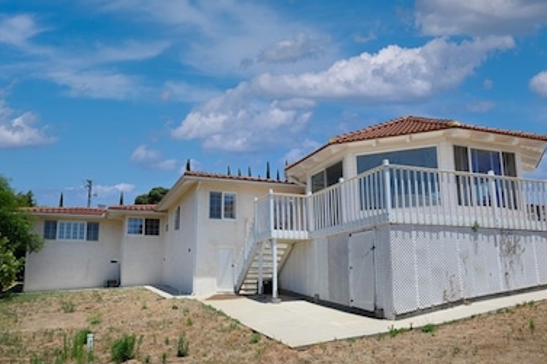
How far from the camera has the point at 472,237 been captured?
10.2 m

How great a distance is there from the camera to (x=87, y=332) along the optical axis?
343 inches

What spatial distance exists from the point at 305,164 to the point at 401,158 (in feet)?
11.1

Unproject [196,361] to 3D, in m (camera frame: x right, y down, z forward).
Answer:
(-1.16, 2.72, 7.21)

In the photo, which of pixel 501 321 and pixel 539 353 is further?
pixel 501 321

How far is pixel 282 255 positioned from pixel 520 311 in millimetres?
7295

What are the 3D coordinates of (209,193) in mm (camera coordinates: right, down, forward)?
(-2175, 415, 16510)

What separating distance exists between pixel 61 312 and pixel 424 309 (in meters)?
9.89

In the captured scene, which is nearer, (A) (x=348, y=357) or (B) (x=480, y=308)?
(A) (x=348, y=357)

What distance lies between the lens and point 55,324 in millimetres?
11424

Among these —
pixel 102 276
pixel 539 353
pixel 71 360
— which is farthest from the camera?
pixel 102 276

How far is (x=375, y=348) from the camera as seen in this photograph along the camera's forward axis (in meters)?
7.21

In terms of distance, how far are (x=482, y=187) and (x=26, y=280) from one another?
18340 millimetres

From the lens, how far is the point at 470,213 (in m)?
10.5

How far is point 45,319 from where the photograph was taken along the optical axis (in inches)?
483

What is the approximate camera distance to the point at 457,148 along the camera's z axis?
13115 mm

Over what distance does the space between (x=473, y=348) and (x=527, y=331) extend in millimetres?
1238

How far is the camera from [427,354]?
6.72 metres

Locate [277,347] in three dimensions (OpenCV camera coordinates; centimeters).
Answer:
(7, 264, 764)

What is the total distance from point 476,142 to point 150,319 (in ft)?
31.7

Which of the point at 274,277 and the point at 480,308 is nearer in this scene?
the point at 480,308

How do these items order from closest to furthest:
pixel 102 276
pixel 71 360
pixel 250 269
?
pixel 71 360, pixel 250 269, pixel 102 276

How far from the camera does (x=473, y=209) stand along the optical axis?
1061 cm
